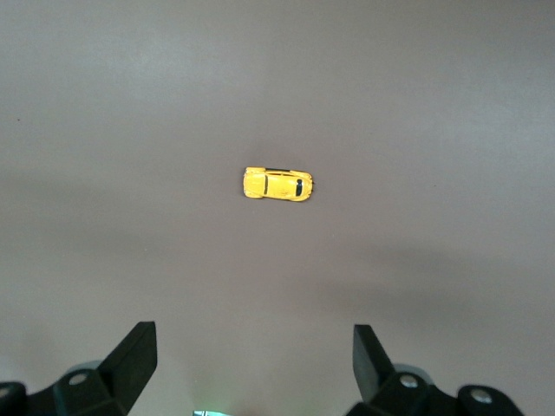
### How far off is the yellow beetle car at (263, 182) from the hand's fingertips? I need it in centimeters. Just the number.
35.8

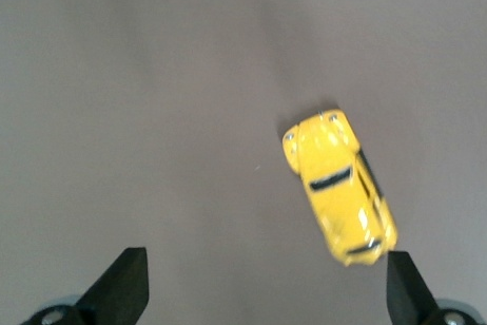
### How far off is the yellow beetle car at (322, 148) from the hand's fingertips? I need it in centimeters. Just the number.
10.2

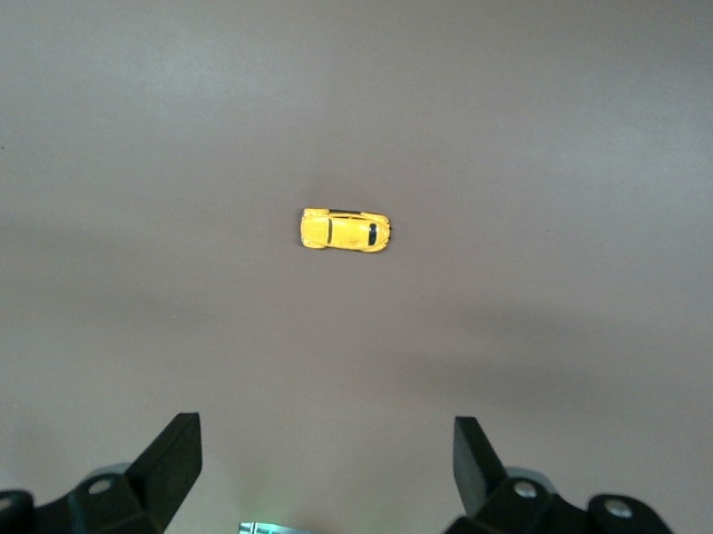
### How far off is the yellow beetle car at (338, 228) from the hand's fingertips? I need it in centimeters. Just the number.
35.2

